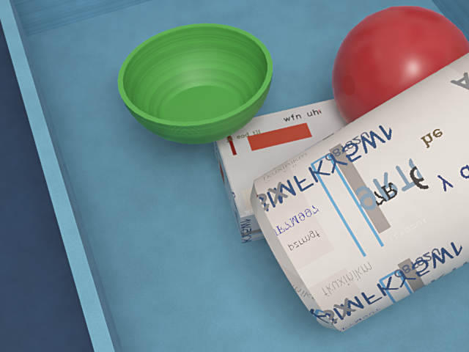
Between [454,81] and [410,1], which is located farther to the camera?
[410,1]

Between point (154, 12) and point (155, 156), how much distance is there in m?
0.134

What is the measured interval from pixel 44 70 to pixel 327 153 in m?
0.257

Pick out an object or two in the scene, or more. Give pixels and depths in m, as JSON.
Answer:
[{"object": "bowl", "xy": [196, 82], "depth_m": 0.462}]

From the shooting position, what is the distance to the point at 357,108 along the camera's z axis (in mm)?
406

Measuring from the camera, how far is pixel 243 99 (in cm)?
44.7

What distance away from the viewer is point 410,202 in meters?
0.319

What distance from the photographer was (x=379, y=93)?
1.287 feet

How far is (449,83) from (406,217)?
64 mm

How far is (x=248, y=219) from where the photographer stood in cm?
40.9

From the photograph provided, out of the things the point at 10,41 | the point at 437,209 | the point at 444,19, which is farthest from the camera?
the point at 10,41

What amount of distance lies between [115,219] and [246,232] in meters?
0.081

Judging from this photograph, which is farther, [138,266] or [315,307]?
[138,266]

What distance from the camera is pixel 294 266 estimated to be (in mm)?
326

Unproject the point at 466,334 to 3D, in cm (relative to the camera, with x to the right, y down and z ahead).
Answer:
(12.2, 8.3, 38.9)

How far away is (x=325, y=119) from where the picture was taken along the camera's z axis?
1.448 ft

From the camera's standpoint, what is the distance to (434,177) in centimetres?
31.7

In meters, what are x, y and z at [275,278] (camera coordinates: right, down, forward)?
(0.023, 0.057, 0.414)
